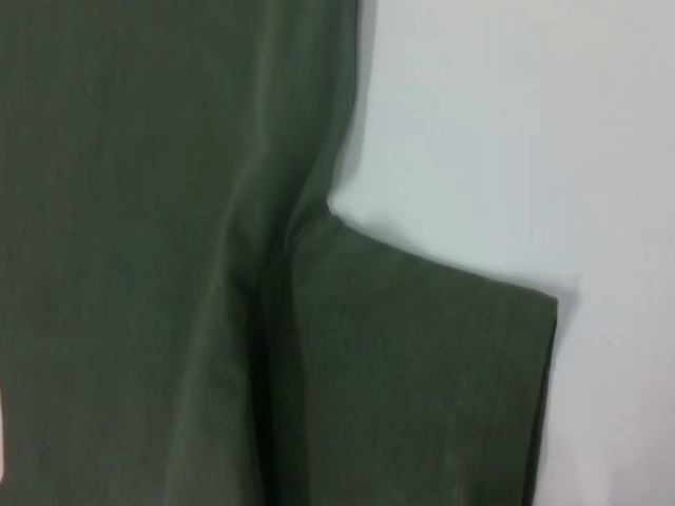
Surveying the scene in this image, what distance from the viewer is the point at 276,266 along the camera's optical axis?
0.235 meters

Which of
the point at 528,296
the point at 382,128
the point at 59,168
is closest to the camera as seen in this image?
the point at 528,296

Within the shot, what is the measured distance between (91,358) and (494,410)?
0.160 metres

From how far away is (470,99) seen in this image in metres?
0.241

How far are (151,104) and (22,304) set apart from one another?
103 millimetres

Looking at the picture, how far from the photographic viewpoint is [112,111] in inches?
11.47

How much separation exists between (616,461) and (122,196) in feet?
0.703

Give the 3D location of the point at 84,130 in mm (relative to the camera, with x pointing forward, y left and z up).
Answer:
(293, 118, 57)

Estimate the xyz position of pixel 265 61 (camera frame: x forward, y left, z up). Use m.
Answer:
(0.270, 0.033, 0.081)

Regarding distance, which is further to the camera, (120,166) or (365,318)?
(120,166)

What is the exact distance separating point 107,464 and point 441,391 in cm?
13.2

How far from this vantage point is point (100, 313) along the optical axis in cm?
26.5

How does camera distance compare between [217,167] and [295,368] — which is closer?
[295,368]

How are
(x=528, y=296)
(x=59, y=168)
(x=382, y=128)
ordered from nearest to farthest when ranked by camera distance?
(x=528, y=296) < (x=382, y=128) < (x=59, y=168)

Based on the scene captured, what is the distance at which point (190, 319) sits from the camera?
25.1cm

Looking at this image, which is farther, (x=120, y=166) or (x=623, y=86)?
(x=120, y=166)

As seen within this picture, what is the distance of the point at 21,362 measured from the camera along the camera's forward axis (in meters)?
0.271

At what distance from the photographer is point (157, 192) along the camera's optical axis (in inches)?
10.72

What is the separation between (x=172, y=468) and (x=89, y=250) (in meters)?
0.108

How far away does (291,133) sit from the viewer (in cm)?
24.4

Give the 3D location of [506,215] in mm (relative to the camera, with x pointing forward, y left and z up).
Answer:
(225, -57, 14)

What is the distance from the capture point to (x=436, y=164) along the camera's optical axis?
0.238 metres

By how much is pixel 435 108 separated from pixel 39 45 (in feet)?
0.666
